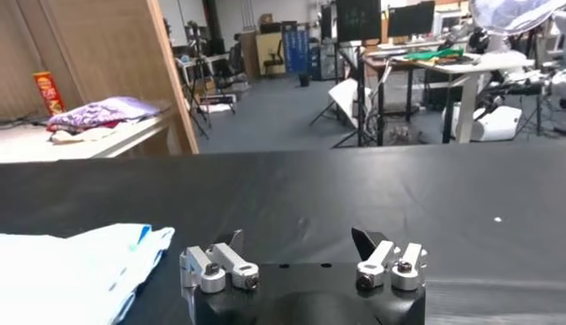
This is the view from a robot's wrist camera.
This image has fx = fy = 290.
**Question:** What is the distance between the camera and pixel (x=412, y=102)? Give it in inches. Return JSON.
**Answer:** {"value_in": 139.9}

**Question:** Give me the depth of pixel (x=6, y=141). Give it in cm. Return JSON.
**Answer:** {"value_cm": 103.6}

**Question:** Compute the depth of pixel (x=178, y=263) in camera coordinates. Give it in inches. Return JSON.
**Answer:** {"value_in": 13.8}

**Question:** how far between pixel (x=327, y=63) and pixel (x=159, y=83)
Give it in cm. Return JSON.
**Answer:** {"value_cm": 490.9}

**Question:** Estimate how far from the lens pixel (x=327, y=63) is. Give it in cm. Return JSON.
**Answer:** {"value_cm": 573.7}

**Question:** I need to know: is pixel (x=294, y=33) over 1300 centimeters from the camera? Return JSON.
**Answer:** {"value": false}

